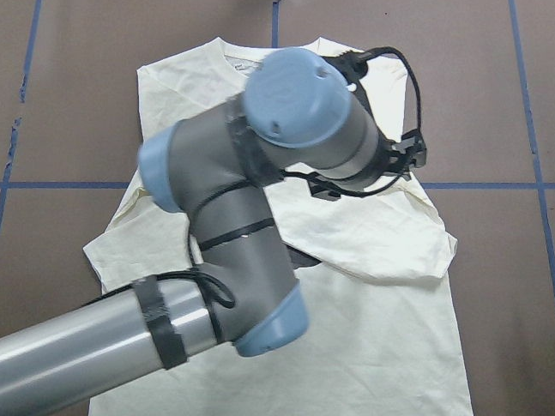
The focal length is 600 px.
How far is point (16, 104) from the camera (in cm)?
94.0
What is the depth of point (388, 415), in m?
0.78
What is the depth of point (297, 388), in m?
0.79
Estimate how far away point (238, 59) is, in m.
0.97
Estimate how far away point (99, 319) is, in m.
0.49
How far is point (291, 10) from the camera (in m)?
1.02
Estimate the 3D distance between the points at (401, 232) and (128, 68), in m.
0.52
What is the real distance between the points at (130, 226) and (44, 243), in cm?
12.5
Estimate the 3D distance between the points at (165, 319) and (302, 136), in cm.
18.5
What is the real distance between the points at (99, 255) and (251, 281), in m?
0.41
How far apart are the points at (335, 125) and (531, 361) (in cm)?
50.1
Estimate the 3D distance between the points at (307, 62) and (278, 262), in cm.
16.9
